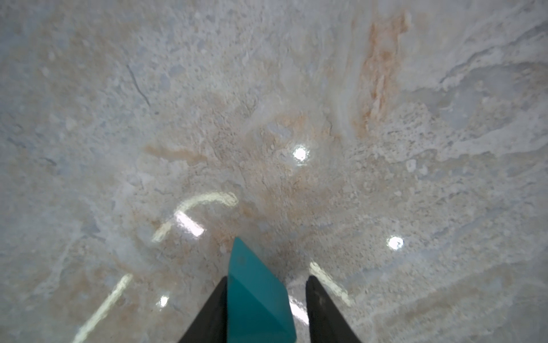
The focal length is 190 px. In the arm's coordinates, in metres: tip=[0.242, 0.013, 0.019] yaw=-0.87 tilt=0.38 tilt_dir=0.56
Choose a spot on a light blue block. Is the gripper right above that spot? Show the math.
Light blue block: at (257, 300)
Where the gripper would land: (270, 283)
Error right in the picture ≈ -0.006 m
Error up in the picture ≈ 0.008 m, after correcting for the viewing angle (in raw pixels, the point is below the landing spot)
Picture right, in the arm's axes = (cos(yaw), sin(yaw)) = (cos(-0.87), sin(-0.87)) = (0.645, -0.764)
Picture up, in the arm's axes = (-sin(yaw), cos(yaw)) = (0.764, 0.645)
Move = error right × picture right + error up × picture up = -0.006 × (0.645, -0.764) + 0.008 × (0.764, 0.645) = (0.002, 0.010) m
Target = tip + move = (0.242, 0.013) + (0.002, 0.010) = (0.244, 0.023) m
Length of the move = √(0.002² + 0.010²) = 0.010 m
Lined up (within 0.02 m)? 0.010 < 0.02, so yes
